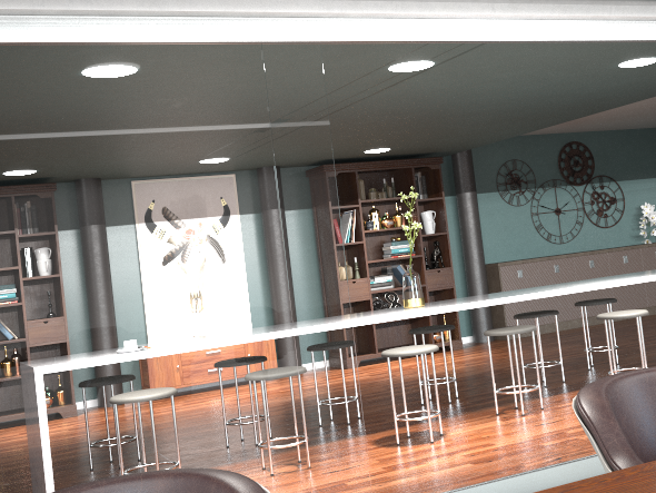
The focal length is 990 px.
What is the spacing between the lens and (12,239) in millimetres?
3303

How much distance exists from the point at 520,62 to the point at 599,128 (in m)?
6.16

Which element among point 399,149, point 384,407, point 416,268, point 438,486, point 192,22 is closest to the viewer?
point 192,22

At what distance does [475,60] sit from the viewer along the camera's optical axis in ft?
17.3

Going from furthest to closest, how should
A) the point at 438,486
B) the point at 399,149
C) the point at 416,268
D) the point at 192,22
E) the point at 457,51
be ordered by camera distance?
the point at 416,268 → the point at 399,149 → the point at 457,51 → the point at 438,486 → the point at 192,22

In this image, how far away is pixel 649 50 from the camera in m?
5.51

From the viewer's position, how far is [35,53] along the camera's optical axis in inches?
132

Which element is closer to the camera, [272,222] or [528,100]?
[272,222]

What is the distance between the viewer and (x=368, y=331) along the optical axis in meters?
9.78

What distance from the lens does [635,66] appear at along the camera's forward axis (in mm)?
5912

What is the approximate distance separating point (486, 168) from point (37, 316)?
811 cm

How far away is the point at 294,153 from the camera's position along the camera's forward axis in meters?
3.71

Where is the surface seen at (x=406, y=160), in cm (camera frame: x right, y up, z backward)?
(79, 86, -990)

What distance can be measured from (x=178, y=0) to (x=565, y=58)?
9.05ft

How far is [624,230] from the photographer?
11592 mm

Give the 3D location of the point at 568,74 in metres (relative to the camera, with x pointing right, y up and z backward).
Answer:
(1.50, 1.08, -6.03)

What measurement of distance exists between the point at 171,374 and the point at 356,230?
6419mm

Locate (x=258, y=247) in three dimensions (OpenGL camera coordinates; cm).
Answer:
(-25, 0, -362)

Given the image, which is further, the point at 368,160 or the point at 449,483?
the point at 368,160

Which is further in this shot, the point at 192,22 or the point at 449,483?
the point at 449,483

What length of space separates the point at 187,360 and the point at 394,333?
686cm

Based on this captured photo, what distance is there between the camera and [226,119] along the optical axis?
3.60 m

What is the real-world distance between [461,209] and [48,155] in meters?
7.54
